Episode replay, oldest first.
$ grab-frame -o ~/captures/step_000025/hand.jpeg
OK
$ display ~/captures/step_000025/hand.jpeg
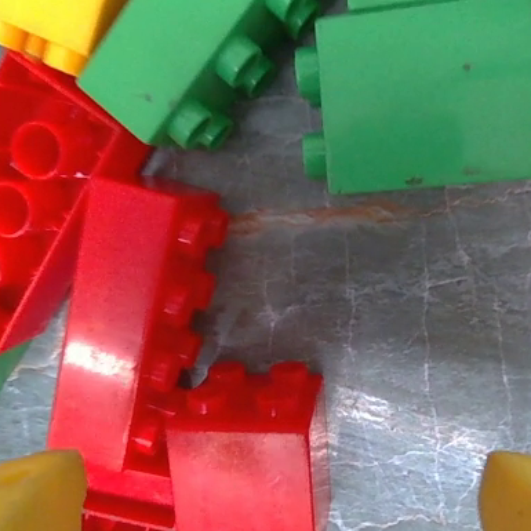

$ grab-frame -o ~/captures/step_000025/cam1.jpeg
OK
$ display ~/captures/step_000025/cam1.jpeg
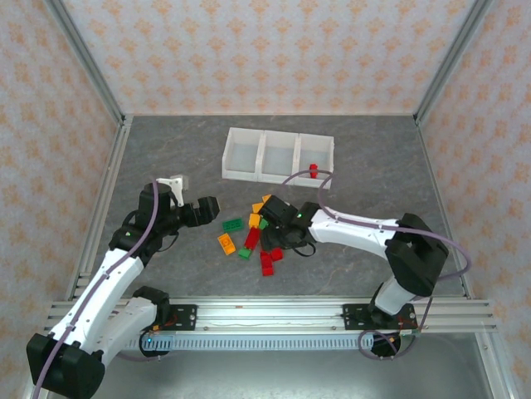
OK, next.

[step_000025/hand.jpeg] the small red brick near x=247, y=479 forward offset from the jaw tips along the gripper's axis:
1.6 centimeters
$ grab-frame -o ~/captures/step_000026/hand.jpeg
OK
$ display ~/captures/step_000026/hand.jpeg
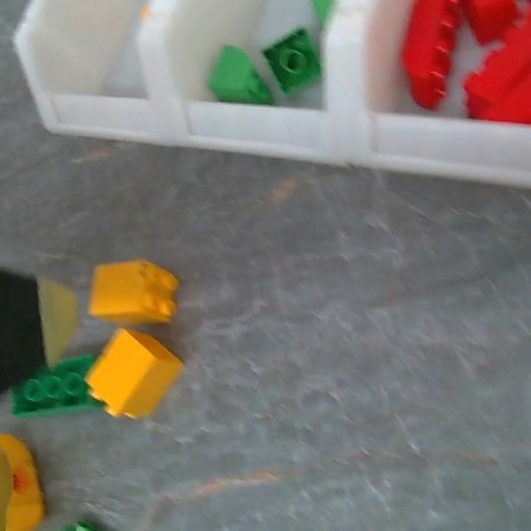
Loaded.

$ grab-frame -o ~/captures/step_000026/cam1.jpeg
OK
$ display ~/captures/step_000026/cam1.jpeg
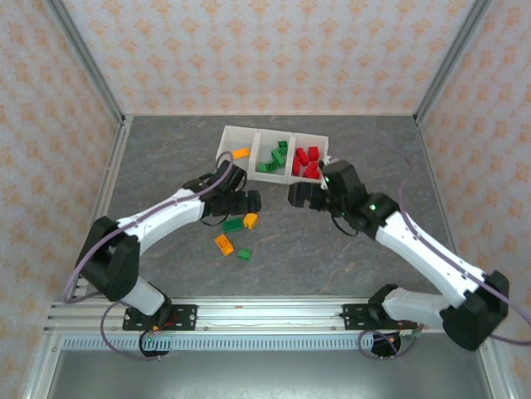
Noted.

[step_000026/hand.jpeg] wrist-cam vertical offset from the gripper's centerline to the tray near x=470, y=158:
Up by 0.9 centimeters
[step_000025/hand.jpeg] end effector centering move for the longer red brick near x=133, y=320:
Left by 3.2 centimeters, up by 1.4 centimeters
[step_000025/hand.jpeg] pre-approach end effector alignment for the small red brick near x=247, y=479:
Left by 0.8 centimeters, down by 1.8 centimeters
